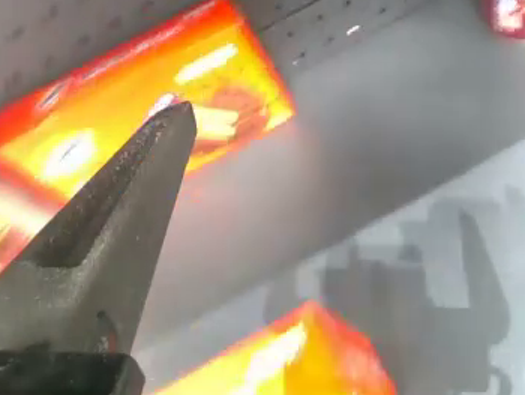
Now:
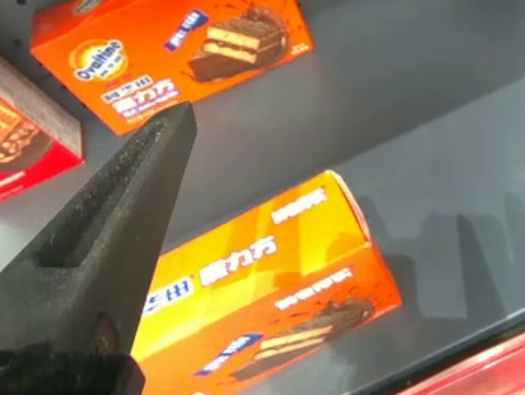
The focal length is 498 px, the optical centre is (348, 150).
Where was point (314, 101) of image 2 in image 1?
[298, 175]
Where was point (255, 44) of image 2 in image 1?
[233, 117]
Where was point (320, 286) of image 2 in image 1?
out of view
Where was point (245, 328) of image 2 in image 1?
out of view
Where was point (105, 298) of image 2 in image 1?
on the gripper
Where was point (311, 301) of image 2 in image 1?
out of view
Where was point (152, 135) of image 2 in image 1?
on the gripper
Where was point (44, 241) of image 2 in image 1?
on the gripper
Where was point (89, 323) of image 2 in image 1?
on the gripper
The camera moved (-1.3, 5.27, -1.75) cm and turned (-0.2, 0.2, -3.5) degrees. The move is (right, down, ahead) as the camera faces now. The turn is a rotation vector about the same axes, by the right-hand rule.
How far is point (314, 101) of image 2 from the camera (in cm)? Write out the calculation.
In image 1: (298, 175)
Lens distortion: small
Without the rotation = (298, 175) rotated by (0.2, -0.2, 3.5) degrees = (295, 170)
Disparity in y = 170 - 101 = 69 px
Pixels from centre = 170 - 150 = 20 px
Depth = (focal length · move down - pixels from centre · move ahead) / disparity = (498 · 5.27 - 20 · (-1.75)) / 69 = (2624.46 - (-35)) / 69 = 2659.46 / 69 = 38.5 cm
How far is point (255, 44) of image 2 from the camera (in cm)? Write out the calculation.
In image 1: (233, 117)
Lens distortion: small
Without the rotation = (233, 117) rotated by (0.2, -0.2, 3.5) degrees = (233, 108)
Disparity in y = 108 - 44 = 64 px
Pixels from centre = 108 - 150 = -42 px
Depth = (focal length · move down - pixels from centre · move ahead) / disparity = (498 · 5.27 - (-42) · (-1.75)) / 64 = (2624.46 - 73.5) / 64 = 2550.96 / 64 = 39.9 cm
